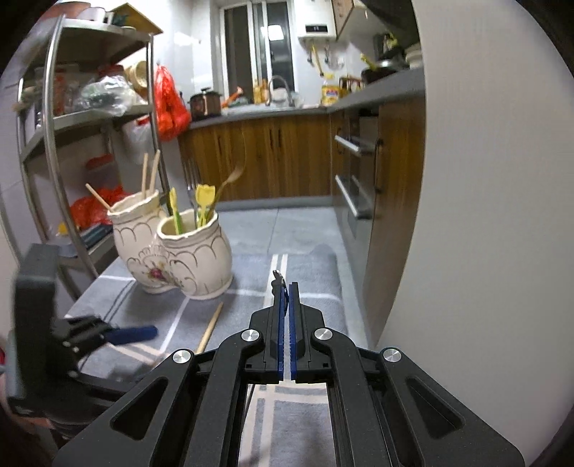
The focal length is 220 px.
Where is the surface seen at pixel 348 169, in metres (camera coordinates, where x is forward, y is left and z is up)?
(0.975, -0.285, 0.319)

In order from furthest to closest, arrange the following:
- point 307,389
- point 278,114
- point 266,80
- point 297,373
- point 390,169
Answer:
point 266,80, point 278,114, point 390,169, point 307,389, point 297,373

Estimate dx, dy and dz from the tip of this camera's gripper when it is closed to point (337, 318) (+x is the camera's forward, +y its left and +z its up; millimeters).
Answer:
(100, -54, -53)

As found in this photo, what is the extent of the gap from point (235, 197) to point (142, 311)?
5.215 feet

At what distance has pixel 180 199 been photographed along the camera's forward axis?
1.65 meters

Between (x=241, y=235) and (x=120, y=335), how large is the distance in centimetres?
133.6

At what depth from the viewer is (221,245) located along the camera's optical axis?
0.26 meters

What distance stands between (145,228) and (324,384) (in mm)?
261

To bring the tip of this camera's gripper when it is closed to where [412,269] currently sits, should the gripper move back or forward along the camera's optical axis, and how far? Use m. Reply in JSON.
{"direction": "forward", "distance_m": 0.041}

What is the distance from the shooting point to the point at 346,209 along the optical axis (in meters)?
1.08

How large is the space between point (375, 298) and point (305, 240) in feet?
2.59

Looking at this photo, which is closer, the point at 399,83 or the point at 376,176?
the point at 399,83

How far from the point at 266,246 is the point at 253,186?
0.60 m

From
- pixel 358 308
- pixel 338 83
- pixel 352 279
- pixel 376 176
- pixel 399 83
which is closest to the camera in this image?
pixel 399 83

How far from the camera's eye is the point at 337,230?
1.43 meters

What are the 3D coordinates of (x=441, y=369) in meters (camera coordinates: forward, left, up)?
(0.109, -0.111, -0.095)

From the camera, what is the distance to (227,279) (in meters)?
0.28

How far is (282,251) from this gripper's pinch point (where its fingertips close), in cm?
114.7

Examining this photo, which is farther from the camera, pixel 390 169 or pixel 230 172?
pixel 230 172

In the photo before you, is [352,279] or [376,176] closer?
[376,176]

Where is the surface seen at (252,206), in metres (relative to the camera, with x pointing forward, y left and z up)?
(1.788, 0.292, 0.252)

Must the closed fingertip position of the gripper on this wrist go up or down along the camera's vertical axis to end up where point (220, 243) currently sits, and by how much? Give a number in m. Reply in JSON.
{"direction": "up", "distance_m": 0.029}

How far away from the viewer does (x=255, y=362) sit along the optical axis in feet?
0.23

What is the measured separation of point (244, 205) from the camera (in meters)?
1.79

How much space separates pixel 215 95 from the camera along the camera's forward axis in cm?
149.2

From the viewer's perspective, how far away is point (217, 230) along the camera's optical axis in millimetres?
253

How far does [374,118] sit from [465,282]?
0.55 m
